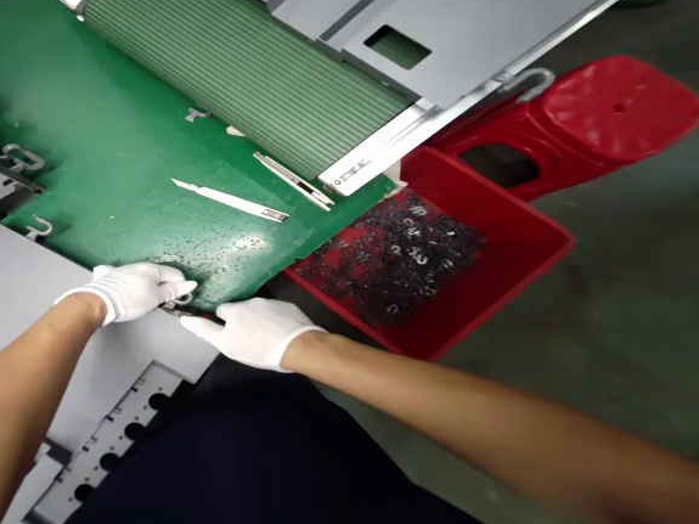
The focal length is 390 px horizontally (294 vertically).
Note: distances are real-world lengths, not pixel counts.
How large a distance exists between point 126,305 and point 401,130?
357 mm

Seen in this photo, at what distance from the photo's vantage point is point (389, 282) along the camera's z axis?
1386mm

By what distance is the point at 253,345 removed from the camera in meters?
0.406

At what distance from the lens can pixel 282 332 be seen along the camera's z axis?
407mm

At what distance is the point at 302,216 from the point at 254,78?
234 mm

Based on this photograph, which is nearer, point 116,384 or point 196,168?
point 116,384

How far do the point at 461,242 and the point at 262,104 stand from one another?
1143mm

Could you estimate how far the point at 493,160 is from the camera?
4.622ft

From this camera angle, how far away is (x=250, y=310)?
42.1cm

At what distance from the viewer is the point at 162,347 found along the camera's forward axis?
43.2 cm

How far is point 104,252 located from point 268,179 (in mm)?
257

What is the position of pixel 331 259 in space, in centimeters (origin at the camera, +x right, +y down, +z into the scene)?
(-6.1, -1.0, 133.2)

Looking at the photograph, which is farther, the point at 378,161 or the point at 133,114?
the point at 133,114

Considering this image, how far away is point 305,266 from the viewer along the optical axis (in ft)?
4.298

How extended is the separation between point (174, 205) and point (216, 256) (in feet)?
0.351

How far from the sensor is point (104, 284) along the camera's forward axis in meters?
0.336

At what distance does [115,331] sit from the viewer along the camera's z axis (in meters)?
0.413

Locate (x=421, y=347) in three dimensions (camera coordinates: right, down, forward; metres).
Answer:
(0.195, 0.344, 1.448)

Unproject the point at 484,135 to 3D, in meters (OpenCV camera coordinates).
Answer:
(0.331, -0.437, 1.113)

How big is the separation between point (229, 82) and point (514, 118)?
81.2cm
